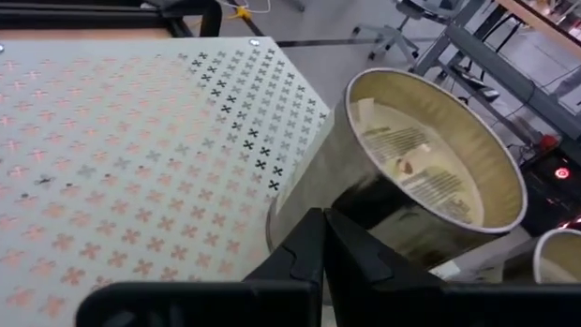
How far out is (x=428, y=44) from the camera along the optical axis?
282.2 centimetres

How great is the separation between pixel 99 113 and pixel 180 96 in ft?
0.148

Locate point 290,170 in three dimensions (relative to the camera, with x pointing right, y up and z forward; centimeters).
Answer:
(0.0, -0.5, 18.1)

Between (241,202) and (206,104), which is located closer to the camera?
(241,202)

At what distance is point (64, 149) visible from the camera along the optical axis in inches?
5.48

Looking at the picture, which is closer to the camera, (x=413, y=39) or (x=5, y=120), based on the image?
(x=5, y=120)

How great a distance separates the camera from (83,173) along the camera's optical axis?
136 mm

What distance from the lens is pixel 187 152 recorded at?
16.3 cm

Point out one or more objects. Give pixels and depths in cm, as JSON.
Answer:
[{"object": "can", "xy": [430, 185], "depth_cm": 10.7}]

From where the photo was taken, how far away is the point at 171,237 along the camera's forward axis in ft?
0.437

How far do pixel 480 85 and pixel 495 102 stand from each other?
186 millimetres

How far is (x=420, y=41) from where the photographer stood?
2.862m

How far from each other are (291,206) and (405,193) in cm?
5.7

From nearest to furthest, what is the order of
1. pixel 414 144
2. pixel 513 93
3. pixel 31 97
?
pixel 414 144, pixel 31 97, pixel 513 93

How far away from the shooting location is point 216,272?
5.16 inches

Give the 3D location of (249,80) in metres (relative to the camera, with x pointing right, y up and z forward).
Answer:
(-0.029, 0.059, 0.216)

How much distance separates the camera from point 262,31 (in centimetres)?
228.6
